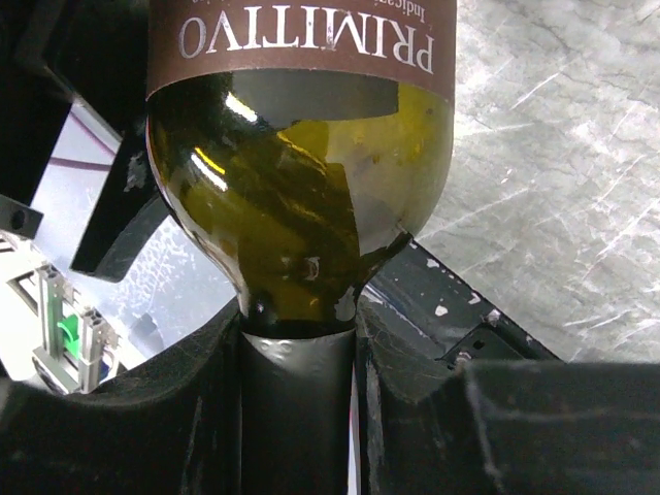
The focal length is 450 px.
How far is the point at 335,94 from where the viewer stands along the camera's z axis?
0.278ft

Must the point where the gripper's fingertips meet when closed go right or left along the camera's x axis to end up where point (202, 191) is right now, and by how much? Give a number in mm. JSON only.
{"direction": "left", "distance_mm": 18}

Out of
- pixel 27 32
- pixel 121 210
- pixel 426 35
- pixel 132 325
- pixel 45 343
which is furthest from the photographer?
pixel 45 343

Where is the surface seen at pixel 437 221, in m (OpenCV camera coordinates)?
(0.079, -0.019, 0.330)

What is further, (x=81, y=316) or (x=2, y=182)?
(x=81, y=316)

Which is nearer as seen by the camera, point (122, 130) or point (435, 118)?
point (435, 118)

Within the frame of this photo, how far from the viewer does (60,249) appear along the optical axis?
2.326 feet

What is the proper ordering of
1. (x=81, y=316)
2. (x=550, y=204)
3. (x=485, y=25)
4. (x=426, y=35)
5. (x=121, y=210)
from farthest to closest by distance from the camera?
(x=81, y=316), (x=550, y=204), (x=485, y=25), (x=121, y=210), (x=426, y=35)

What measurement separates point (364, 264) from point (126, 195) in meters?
0.095

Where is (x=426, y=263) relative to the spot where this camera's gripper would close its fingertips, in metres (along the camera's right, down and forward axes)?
(0.083, -0.006, 0.201)

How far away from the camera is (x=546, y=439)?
1.21 inches

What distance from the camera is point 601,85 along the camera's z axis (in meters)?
0.242

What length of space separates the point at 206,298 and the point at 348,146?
0.474 m

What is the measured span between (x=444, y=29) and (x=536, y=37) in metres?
0.184

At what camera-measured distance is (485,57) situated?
267 millimetres

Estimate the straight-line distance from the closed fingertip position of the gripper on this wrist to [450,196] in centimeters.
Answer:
19.9

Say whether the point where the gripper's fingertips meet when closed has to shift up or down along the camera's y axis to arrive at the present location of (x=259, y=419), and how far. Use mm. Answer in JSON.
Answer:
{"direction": "down", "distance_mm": 21}

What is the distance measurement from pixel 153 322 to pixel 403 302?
40.3 cm

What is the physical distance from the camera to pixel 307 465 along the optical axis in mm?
101

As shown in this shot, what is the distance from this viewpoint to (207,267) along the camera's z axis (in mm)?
502

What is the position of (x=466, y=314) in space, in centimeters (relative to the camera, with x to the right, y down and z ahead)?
(10.6, 5.2, 35.0)

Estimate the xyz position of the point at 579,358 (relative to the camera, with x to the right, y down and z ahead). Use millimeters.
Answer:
(176, 78, 316)

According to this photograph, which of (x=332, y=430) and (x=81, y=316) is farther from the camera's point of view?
(x=81, y=316)

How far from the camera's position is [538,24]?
246 millimetres

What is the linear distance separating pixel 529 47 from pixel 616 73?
0.047m

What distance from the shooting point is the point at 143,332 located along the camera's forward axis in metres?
0.657

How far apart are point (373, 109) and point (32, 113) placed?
0.110 m
